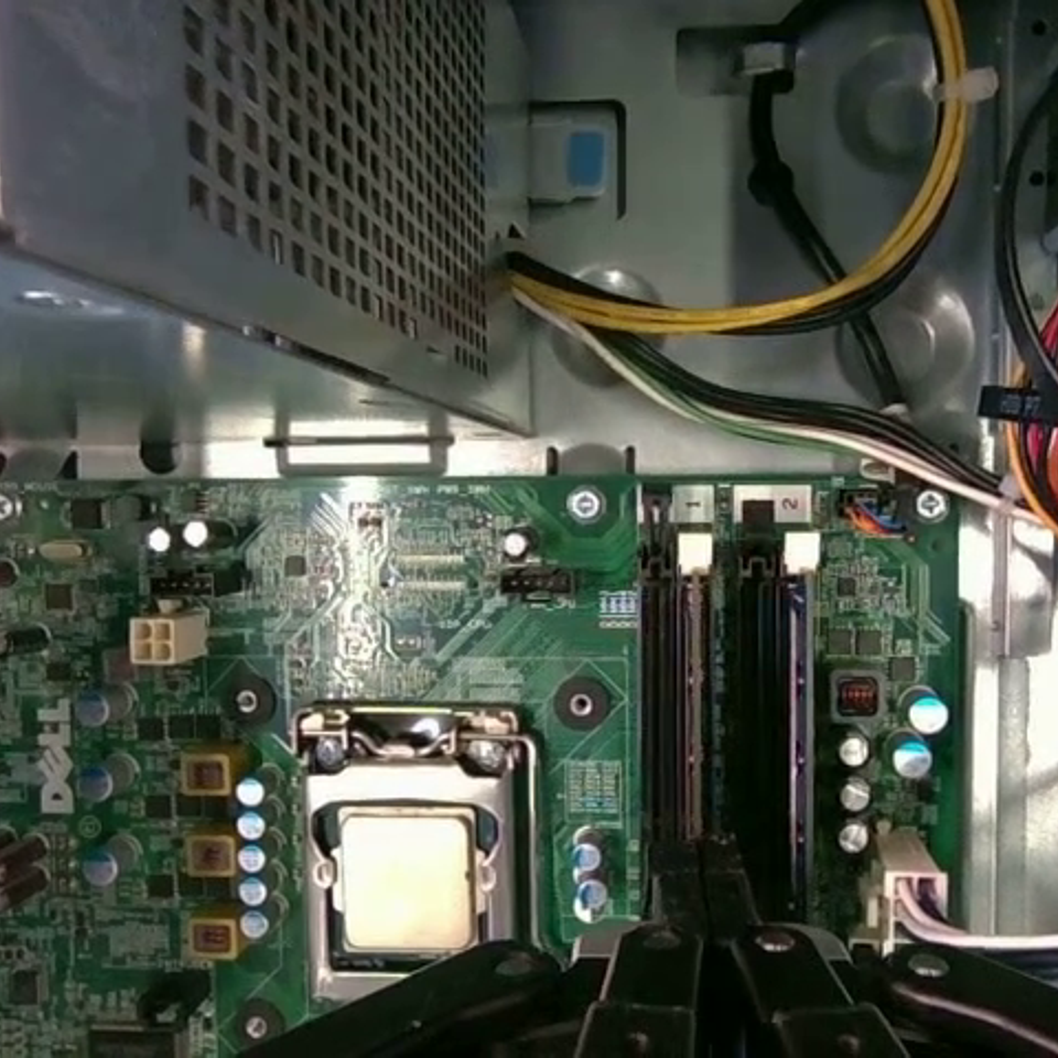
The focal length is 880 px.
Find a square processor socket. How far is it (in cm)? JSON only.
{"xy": [408, 860], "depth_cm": 18.7}
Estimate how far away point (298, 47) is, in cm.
8.4
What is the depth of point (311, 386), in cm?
10.9
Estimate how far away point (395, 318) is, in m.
0.11
